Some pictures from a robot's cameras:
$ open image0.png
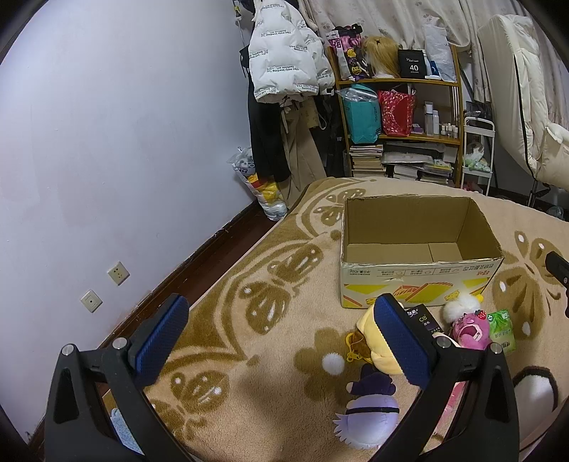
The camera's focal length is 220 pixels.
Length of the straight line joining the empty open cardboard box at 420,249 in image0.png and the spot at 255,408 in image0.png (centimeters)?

38.3 centimeters

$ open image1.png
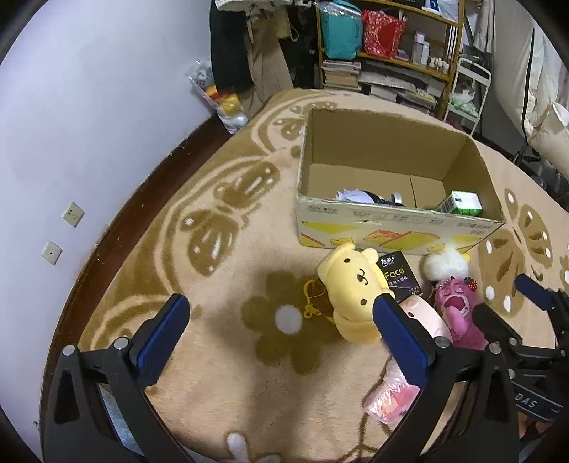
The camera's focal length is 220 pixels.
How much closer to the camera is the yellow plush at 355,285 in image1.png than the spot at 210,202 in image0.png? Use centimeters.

98.7 centimeters

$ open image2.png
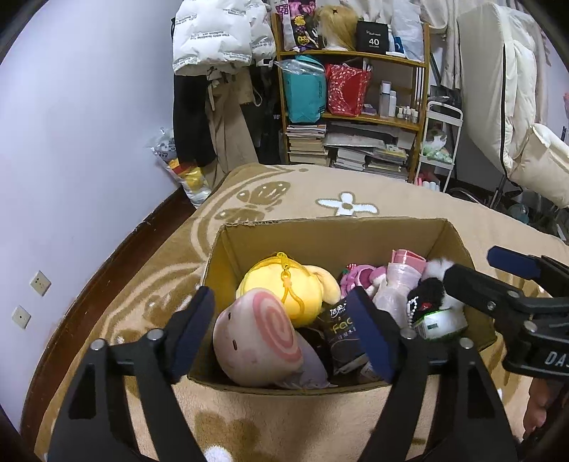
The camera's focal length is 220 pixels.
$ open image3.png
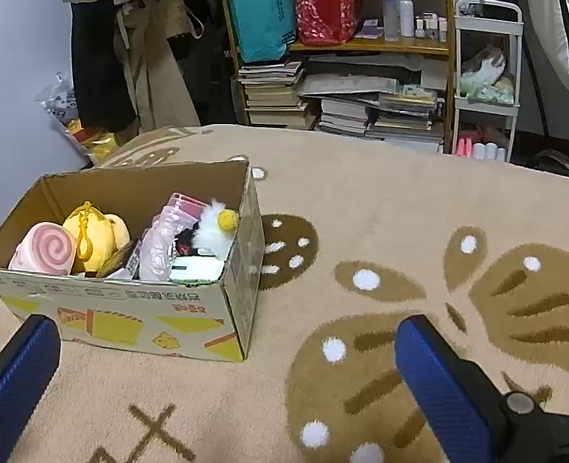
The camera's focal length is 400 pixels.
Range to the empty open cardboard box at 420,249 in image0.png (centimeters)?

35.5 centimeters

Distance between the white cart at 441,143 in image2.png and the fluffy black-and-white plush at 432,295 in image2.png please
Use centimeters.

103.1 centimeters

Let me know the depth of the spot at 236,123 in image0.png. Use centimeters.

119.5 centimeters

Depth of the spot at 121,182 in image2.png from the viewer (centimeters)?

81.6 centimeters

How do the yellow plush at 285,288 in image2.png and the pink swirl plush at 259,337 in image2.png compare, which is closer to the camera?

the pink swirl plush

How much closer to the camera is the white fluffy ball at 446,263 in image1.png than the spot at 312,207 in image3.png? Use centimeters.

27.9 centimeters

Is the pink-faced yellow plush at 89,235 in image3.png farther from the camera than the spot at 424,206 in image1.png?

yep

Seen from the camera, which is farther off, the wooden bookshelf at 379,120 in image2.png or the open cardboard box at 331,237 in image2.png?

the wooden bookshelf

